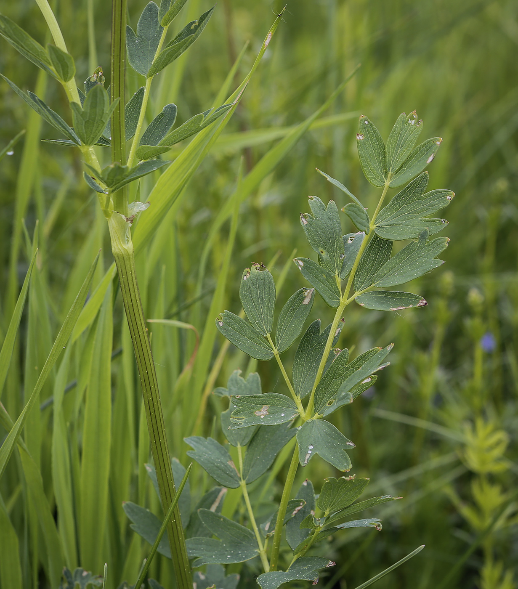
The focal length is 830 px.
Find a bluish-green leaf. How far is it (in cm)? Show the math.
Position in the image: (413, 211)
Edges: (377, 234), (450, 190)
Size in pixels = sqrt((450 - 377)^2 + (234 - 190)^2) = 85 px
Physical size: about 2.7 cm
Depth = focal length * physical size / size in pixels = 830 * 2.7 / 85 = 26.4 cm
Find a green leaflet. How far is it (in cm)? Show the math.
Position in the image: (183, 132)
Edges: (138, 157), (232, 102)
Size in pixels = sqrt((232 - 138)^2 + (157 - 102)^2) = 109 px
Physical size: about 3.2 cm
Depth = focal length * physical size / size in pixels = 830 * 3.2 / 109 = 24.4 cm
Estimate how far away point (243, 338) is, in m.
0.27
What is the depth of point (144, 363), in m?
0.26
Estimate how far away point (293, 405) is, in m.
0.26
